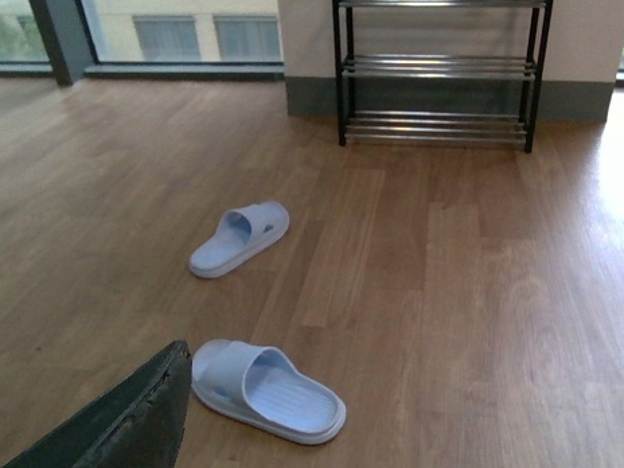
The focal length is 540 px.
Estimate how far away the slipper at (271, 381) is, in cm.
70.3
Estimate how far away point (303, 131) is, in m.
1.559
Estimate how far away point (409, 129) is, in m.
1.545
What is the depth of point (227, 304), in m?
0.905
